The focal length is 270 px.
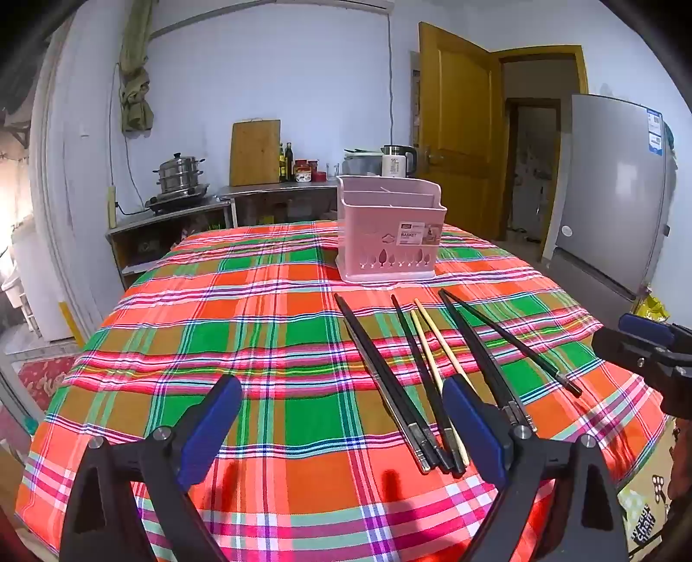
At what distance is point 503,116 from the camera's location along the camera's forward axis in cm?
144.6

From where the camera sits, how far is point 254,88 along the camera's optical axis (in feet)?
4.090

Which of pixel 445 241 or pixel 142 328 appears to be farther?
pixel 445 241

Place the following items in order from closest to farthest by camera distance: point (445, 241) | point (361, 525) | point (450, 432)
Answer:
point (361, 525)
point (450, 432)
point (445, 241)

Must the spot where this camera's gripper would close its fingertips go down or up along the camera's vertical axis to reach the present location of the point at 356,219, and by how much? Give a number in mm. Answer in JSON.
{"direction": "up", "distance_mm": 140}

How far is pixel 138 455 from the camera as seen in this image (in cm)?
5.0

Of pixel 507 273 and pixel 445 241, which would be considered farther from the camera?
pixel 445 241

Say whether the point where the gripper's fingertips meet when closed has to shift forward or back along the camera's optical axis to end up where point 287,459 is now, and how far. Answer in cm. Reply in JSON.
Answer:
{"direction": "forward", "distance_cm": 2.4}

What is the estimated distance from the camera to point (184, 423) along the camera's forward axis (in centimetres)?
6.8

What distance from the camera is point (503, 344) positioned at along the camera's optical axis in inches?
10.05

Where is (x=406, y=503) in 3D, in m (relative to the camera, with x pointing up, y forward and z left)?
(-0.125, 0.126, -0.039)

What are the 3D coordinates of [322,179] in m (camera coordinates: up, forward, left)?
(0.788, 1.576, 0.133)

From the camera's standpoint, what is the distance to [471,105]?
1.343 metres

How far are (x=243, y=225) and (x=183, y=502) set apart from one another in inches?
66.65

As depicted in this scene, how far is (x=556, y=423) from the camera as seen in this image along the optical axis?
0.157 metres

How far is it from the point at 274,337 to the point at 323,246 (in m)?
0.240

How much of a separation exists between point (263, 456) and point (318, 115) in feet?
6.232

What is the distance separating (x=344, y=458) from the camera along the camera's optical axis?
0.158 metres

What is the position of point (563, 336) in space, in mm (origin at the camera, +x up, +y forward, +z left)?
(-45, 260, -291)

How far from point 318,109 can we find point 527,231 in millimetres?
3425

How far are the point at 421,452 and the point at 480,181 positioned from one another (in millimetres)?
2102

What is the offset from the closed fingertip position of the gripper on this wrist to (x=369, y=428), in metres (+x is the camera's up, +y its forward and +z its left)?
(-0.058, 0.049, -0.020)

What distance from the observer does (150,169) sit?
1.261 metres

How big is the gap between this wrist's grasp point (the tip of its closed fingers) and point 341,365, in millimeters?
108

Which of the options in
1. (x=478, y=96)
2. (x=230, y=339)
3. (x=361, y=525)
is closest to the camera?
(x=361, y=525)

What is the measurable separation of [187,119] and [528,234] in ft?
14.035

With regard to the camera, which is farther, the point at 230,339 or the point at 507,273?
the point at 507,273
